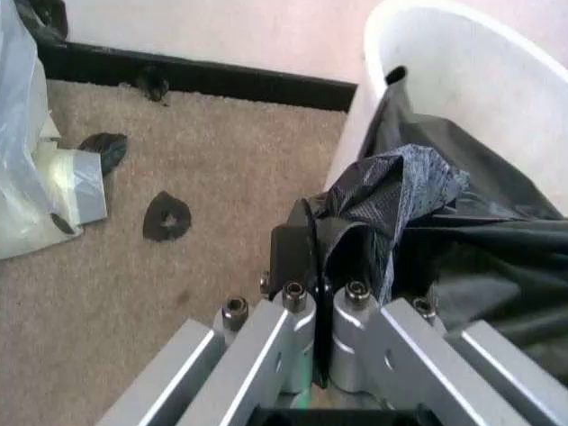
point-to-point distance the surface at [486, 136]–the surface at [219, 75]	42.5 centimeters
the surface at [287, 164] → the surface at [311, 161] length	4.9 centimeters
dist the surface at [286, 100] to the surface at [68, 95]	38.1 centimeters
